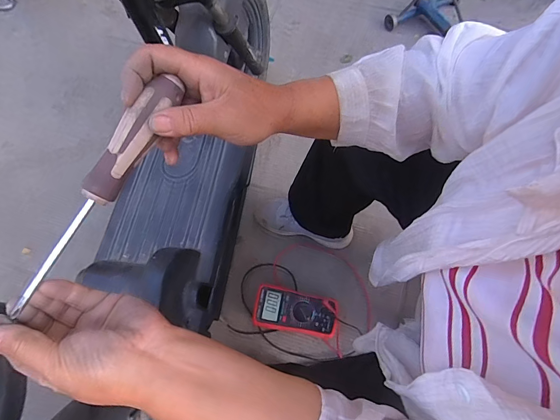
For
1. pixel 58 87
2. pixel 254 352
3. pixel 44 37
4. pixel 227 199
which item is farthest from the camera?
pixel 44 37

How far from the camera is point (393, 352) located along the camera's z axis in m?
0.405

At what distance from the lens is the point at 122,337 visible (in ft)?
0.841

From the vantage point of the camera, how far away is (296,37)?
1249mm

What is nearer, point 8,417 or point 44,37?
point 8,417

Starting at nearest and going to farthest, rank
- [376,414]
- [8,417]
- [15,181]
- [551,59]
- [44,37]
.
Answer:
[551,59], [376,414], [8,417], [15,181], [44,37]

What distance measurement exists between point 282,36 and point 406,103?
104.2 cm

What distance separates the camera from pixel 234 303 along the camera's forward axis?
0.872m

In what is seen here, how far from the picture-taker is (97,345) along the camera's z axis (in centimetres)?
24.5

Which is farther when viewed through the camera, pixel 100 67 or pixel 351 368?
pixel 100 67

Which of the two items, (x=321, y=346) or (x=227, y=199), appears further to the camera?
(x=321, y=346)

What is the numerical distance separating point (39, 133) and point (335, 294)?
1045 millimetres

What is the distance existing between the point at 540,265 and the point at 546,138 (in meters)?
0.086

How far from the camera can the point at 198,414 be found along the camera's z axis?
0.251 m

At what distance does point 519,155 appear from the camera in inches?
10.19

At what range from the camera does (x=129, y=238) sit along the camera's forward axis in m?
0.660

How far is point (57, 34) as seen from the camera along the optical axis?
1.299 m

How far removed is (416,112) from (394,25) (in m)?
1.073

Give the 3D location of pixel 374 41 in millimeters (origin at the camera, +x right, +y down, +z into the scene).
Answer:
(337, -601, 1235)

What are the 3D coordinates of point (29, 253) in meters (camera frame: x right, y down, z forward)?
(-0.691, 0.119, 0.955)

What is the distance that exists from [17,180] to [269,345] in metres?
0.897

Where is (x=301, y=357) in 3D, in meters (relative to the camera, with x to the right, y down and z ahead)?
(0.051, 0.350, 0.821)

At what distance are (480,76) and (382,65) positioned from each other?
8.9cm
